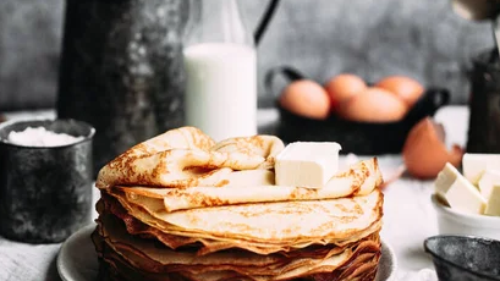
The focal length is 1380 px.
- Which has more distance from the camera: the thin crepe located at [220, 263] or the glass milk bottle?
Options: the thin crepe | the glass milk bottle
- the glass milk bottle
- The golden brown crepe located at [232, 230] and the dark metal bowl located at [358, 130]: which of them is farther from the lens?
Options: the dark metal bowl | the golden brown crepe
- the dark metal bowl
